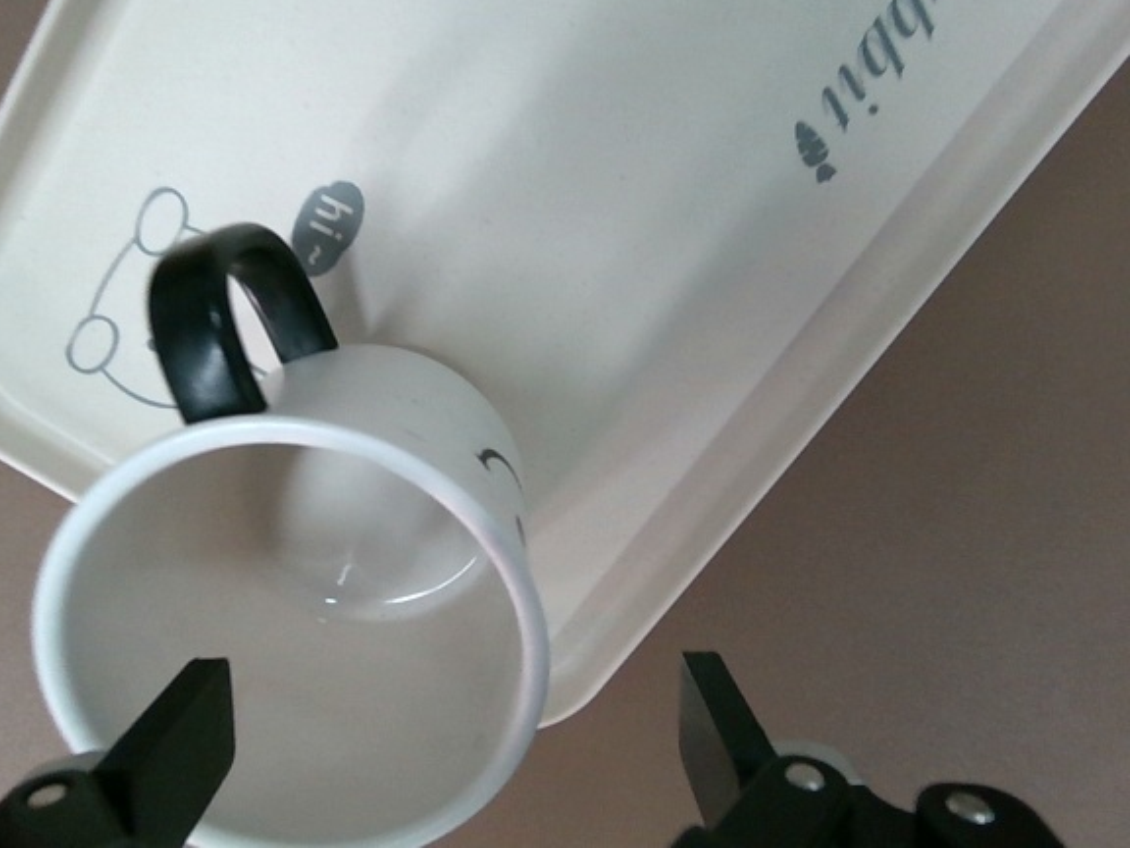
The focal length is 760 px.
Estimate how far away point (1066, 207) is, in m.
0.20
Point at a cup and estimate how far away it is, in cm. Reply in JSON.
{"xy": [320, 534], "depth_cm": 22.4}
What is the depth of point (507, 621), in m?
0.15
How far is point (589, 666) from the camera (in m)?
0.23
